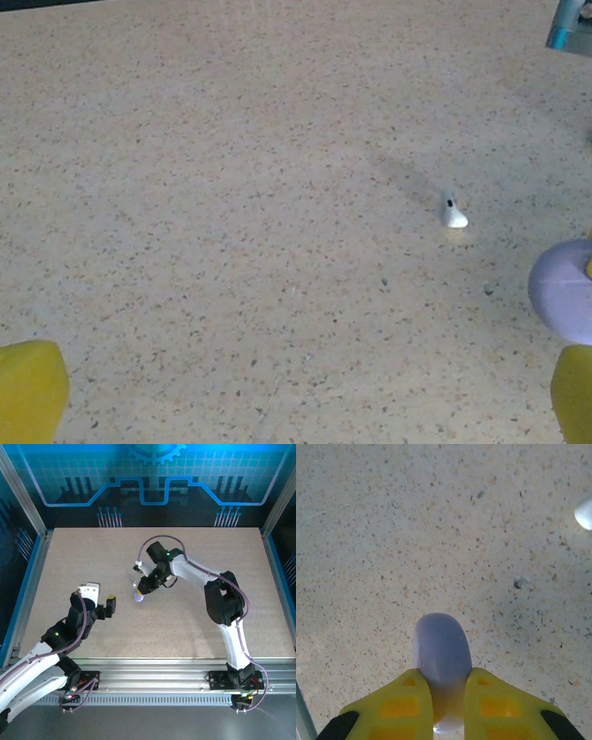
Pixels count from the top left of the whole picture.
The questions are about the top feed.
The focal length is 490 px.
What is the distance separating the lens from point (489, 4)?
497 millimetres

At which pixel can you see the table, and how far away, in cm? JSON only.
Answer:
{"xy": [213, 140], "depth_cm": 40.1}

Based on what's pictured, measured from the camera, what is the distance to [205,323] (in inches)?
12.11

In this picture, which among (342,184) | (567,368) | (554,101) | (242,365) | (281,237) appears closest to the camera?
(567,368)

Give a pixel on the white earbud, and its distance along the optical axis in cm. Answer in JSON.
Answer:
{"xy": [454, 216], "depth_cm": 32.8}

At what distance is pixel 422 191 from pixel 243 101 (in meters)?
0.178

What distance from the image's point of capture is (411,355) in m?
0.287

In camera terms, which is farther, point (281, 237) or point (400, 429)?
point (281, 237)

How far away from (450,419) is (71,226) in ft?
0.924

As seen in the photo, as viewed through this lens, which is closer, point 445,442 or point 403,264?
point 445,442

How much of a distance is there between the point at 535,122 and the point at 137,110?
1.110 feet

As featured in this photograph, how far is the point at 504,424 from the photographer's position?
0.859 ft

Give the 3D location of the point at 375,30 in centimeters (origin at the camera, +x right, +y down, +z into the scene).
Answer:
(8.0, -19.2, 48.0)

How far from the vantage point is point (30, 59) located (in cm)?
48.7

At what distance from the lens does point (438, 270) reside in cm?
31.7

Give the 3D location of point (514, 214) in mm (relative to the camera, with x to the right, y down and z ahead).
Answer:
(153, -5, 339)

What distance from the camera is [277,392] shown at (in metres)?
0.280

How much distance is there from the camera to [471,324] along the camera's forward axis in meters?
0.295

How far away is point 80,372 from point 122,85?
0.270 meters
